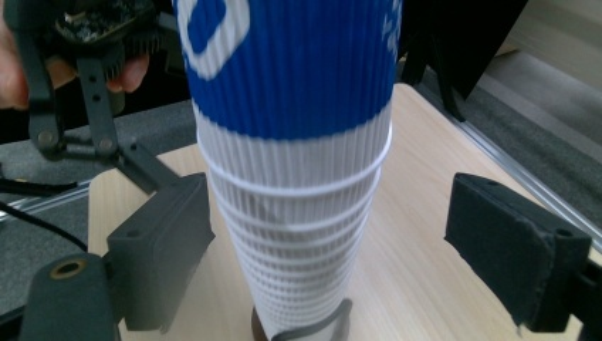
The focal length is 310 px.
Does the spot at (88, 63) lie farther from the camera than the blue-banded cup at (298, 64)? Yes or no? Yes.
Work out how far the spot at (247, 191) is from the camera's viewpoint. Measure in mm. 109mm.
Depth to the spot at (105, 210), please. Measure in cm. 44.9cm.
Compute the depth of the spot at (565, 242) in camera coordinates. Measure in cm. 6.2cm.
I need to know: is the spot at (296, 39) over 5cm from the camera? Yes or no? Yes.
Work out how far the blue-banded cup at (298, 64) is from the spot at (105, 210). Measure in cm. 47.6cm.
